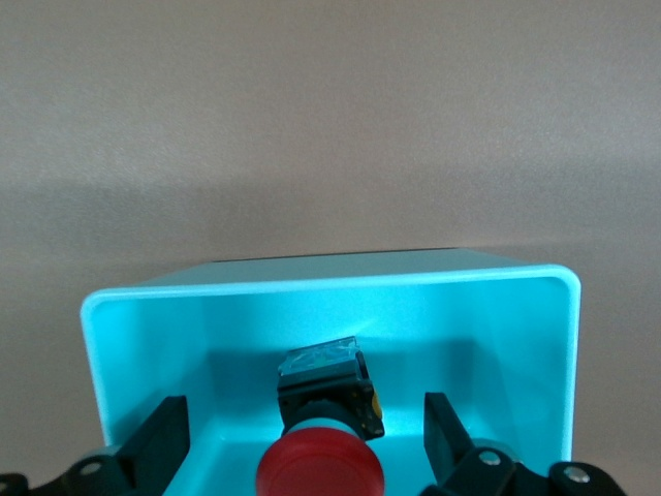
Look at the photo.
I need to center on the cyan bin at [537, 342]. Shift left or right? Right.
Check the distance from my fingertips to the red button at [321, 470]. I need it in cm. ~5 centimetres.
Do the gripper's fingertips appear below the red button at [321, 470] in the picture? No.
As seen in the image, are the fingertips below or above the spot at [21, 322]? Below.
